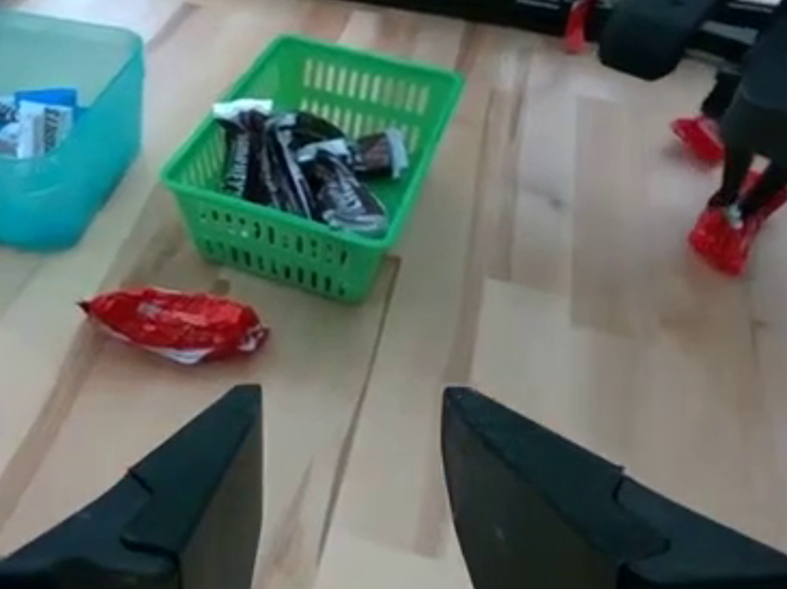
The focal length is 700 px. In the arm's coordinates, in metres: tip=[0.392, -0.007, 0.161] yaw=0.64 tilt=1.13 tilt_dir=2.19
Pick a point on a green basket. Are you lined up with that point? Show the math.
Green basket: at (375, 93)
Where the gripper would land if lowered straight down: below the image
Gap right in the image ≈ 0.043 m
Gap up in the image ≈ 0.306 m
Image right, in the arm's axes = (cos(yaw), sin(yaw)) = (cos(0.64), sin(0.64)) = (0.802, 0.597)
Image up, in the arm's axes = (-sin(yaw), cos(yaw)) = (-0.597, 0.802)
Move = gap right × image right + gap up × image up = 0.043 × (0.802, 0.597) + 0.306 × (-0.597, 0.802) = (-0.148, 0.271) m
New position = tip + move = (0.392, -0.007) + (-0.148, 0.271) = (0.244, 0.264) m
Length of the move = √((-0.148)² + 0.271²) = 0.309 m
Lined up (within 0.02 m)? 0.309 ≥ 0.02, so no
